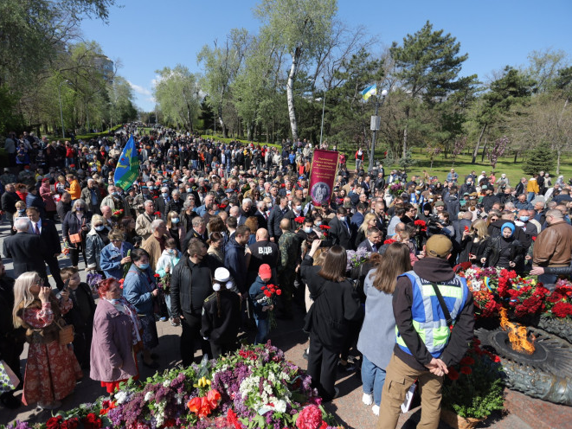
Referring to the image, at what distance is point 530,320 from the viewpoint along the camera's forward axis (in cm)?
552

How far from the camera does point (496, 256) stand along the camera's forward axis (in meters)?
6.50

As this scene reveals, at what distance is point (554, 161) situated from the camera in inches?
1272

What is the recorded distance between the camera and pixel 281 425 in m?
3.06

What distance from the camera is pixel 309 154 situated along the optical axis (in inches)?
955

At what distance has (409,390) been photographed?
13.6 ft

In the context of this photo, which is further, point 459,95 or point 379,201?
point 459,95

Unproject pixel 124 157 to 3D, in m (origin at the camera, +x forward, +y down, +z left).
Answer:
(9.27, -1.61, 4.58)

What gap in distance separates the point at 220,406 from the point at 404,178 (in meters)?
16.4

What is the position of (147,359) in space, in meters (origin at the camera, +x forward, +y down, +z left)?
(4.84, 2.13, 2.04)

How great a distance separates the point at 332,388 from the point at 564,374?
3133mm

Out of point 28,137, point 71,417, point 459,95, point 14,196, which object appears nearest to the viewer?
point 71,417

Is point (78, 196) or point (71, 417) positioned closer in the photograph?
point (71, 417)

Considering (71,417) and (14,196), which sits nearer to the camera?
(71,417)

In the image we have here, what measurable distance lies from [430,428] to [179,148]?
26.2 metres

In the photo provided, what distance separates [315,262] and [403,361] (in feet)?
5.70

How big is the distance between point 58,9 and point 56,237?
1963 cm

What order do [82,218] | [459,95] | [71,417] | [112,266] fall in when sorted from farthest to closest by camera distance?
[459,95] > [82,218] > [112,266] > [71,417]

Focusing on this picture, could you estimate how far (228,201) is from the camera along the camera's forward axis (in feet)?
29.4

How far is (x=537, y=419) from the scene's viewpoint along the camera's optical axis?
4022 mm

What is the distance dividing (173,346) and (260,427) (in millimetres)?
2903

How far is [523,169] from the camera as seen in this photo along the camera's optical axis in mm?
29319

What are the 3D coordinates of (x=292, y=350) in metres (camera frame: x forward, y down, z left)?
(5.30, 2.18, -0.11)
